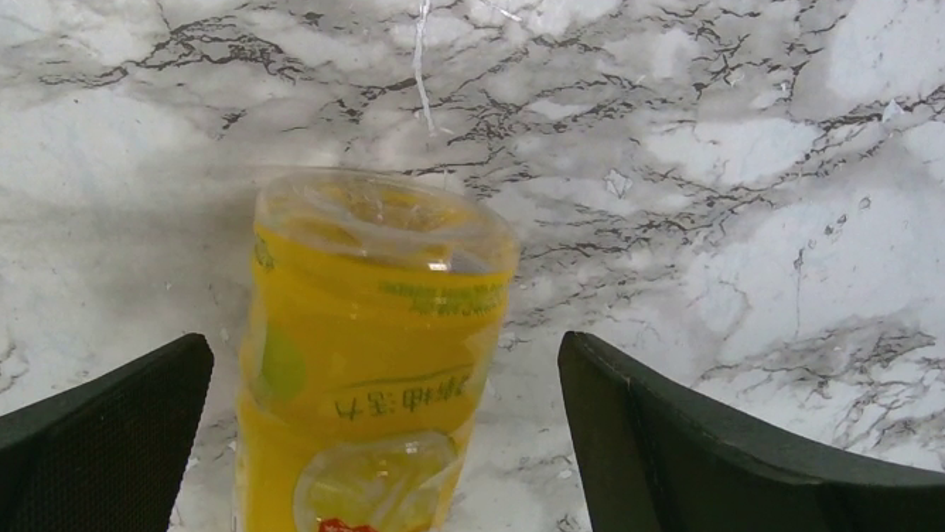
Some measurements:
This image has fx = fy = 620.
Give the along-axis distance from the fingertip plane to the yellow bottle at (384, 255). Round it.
Something like 1cm.

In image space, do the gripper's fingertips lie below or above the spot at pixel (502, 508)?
In the shot, the gripper's fingertips are above the spot at pixel (502, 508).

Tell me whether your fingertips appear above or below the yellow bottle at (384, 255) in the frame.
The fingertips appear below the yellow bottle at (384, 255) in the frame.

